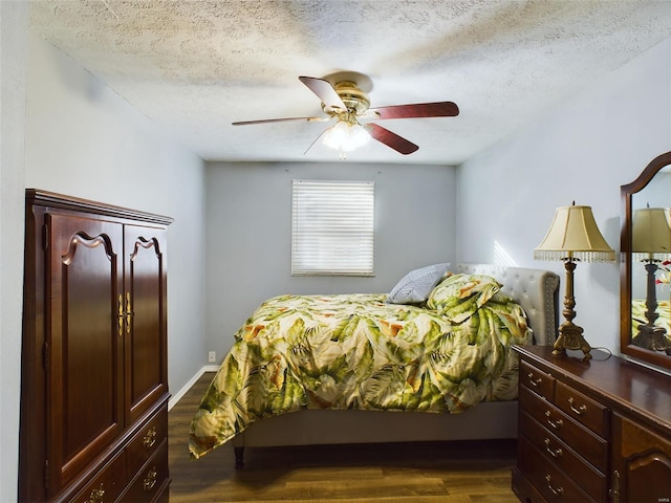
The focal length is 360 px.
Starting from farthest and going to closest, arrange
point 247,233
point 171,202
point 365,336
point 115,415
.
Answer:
1. point 247,233
2. point 171,202
3. point 365,336
4. point 115,415

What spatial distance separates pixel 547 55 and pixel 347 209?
2.65 meters

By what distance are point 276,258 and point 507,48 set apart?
3.09 meters

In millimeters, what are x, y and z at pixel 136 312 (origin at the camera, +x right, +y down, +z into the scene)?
(-854, 264, 1565)

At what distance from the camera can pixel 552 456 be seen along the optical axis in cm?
173

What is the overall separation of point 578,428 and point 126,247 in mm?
2033

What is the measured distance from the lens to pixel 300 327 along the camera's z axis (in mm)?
2320

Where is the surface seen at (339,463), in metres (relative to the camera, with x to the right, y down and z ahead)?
(0.02, 1.37, 2.36)

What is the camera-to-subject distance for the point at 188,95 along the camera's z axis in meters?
2.39

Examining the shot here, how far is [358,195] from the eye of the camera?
429cm

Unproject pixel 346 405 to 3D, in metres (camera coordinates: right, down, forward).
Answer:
(0.07, 0.95, 2.25)

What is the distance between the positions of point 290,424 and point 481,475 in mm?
1213

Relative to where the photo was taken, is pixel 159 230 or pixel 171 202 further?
pixel 171 202

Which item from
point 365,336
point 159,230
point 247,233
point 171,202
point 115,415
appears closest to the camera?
point 115,415

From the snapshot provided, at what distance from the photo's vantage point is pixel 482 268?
3.43 metres

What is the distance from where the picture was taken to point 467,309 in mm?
2477

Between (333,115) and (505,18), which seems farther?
(333,115)

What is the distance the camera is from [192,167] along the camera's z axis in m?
3.74

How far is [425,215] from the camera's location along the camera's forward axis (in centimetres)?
438

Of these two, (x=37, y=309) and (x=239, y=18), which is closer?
(x=37, y=309)

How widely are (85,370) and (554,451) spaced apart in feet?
6.58

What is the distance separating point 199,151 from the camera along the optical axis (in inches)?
147

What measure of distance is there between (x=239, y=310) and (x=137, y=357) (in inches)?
106
